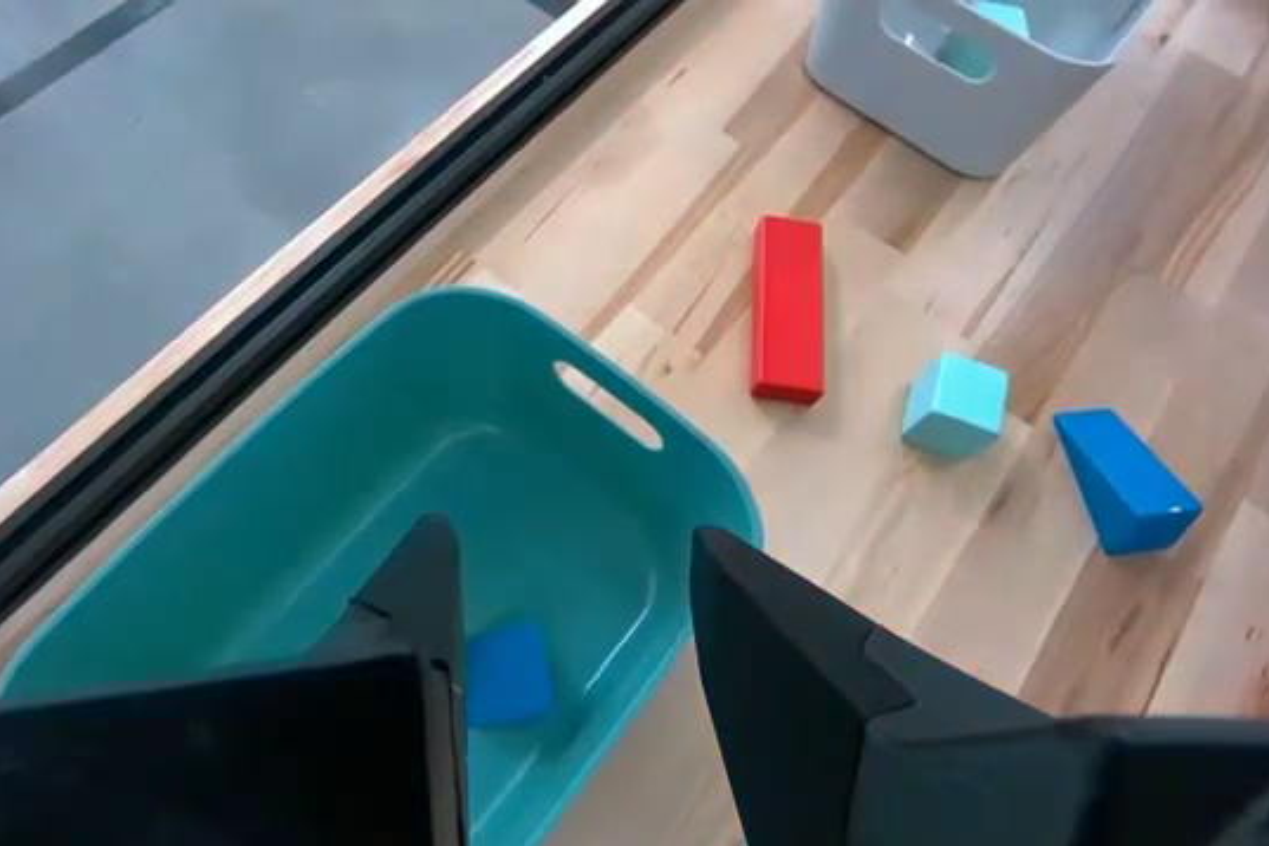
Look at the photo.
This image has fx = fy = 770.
[request] Suppose this photo were printed on window glass so it reads correctly from indoors. Seen from indoors, is the red block located at (x=790, y=239) to the right or left of the small blue block located at (x=511, y=698)?
[reply] right
[request] Seen from the camera, does reaching the red block located at (x=790, y=239) from its left put the hand between the small blue block located at (x=511, y=698) and the red block located at (x=790, y=239)?
[reply] yes
[request] If you spun the picture half a turn, which of the red block located at (x=790, y=239) or the small blue block located at (x=511, y=698) would sit higher in the frame?
[reply] the small blue block
